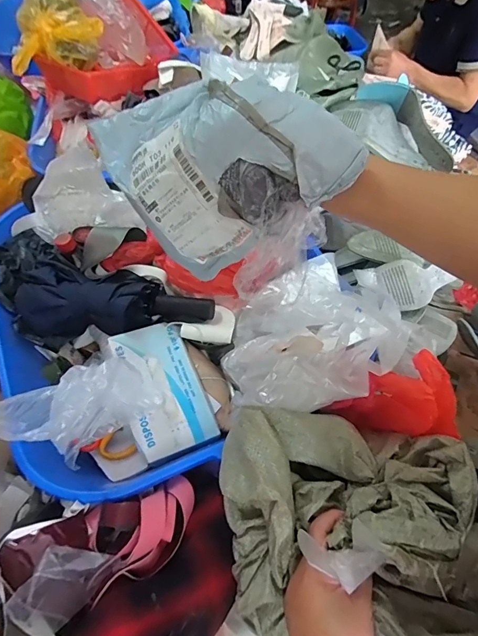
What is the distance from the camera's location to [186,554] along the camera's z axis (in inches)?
15.97

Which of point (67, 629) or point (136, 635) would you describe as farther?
point (67, 629)

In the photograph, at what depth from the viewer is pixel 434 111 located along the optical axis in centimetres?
101.2

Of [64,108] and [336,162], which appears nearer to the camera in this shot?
[336,162]

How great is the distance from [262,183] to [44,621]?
461mm

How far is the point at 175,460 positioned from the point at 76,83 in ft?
2.976

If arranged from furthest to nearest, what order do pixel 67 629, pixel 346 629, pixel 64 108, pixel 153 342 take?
pixel 64 108 > pixel 153 342 > pixel 67 629 > pixel 346 629

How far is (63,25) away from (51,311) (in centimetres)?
70.3

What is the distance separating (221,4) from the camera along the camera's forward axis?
61.60 inches

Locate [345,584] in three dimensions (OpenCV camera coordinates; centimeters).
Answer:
(9.3, 23.2, 31.4)

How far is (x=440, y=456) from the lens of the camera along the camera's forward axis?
1.344ft

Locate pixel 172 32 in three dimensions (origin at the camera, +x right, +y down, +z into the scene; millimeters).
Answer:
(-217, -945, 1307)

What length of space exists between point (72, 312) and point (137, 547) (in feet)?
1.169

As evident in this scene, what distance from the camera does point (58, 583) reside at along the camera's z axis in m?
0.382

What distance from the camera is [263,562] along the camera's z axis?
0.384m

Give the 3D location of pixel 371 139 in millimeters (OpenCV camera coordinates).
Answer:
(251, -337, 711)

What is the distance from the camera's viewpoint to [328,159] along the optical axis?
31.6 centimetres

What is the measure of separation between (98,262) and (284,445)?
465 mm

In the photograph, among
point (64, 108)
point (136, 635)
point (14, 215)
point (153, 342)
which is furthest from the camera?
point (64, 108)

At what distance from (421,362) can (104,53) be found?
1109 millimetres

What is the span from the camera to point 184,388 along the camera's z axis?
559 millimetres

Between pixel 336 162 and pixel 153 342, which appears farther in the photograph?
pixel 153 342

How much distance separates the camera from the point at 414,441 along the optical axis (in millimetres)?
449
